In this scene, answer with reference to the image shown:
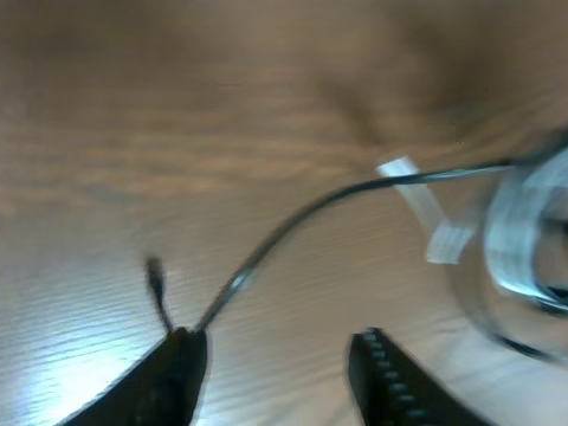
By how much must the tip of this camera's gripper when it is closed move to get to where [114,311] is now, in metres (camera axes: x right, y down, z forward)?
(-0.108, 0.030, 0.151)

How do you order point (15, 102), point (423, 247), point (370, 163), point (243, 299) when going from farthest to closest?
point (423, 247) → point (370, 163) → point (243, 299) → point (15, 102)

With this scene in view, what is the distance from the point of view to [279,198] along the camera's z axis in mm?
299

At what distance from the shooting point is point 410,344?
0.368 metres

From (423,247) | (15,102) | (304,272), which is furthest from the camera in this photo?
(423,247)

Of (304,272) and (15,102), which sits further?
(304,272)

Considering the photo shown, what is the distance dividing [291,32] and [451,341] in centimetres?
33.3

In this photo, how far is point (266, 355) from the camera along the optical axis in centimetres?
29.8

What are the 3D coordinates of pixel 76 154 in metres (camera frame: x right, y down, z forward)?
(-0.128, -0.036, 0.234)

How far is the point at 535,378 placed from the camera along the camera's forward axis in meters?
0.466

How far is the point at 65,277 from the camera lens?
23.3 centimetres

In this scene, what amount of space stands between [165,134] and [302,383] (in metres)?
0.222

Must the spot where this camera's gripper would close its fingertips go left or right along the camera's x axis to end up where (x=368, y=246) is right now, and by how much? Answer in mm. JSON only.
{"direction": "right", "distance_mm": 77}

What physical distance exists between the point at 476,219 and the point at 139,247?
0.337m

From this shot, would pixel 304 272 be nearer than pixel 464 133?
Yes

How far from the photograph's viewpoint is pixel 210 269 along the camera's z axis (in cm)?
27.5

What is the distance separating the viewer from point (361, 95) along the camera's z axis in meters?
0.334

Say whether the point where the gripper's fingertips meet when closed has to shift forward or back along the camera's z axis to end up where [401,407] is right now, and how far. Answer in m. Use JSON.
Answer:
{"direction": "back", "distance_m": 0.028}

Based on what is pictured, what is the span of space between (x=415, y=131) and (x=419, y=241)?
105mm

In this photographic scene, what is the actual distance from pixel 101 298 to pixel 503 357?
1.404 feet

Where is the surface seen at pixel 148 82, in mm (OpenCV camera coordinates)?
(-90, -87, 252)

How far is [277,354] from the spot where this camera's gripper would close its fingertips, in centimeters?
22.1

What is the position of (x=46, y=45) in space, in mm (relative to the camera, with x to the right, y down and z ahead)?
(-142, -100, 225)

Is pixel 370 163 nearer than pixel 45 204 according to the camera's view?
No

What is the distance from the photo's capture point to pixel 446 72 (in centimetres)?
38.2

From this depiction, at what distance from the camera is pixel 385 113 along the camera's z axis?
34.6 cm
